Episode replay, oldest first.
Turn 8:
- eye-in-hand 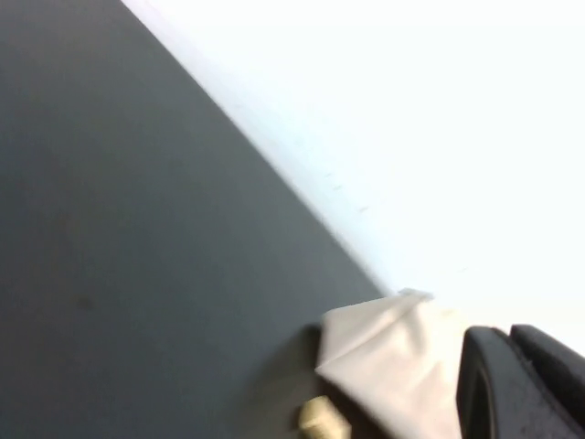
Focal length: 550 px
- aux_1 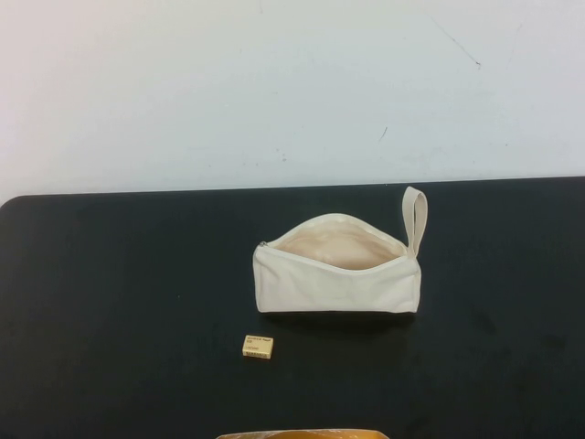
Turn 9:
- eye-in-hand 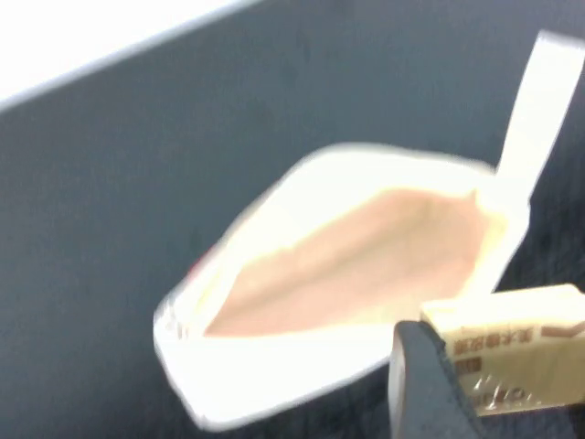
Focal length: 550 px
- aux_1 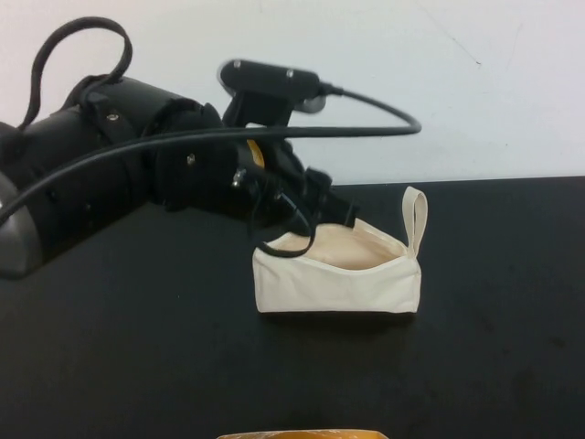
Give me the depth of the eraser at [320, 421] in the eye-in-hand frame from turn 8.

38.3 cm or so.

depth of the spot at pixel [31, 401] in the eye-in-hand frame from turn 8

Approximately 23.4 cm.

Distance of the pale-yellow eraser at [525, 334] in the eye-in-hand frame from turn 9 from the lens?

Around 11.3 cm.

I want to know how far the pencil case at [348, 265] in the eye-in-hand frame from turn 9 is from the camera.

36.3 cm from the camera.

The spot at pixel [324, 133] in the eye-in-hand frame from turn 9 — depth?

It's 39.9 cm away.

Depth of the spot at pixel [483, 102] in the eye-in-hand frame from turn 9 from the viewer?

About 41.9 cm from the camera.

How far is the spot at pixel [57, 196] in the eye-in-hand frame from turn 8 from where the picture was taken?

About 31.5 cm from the camera.

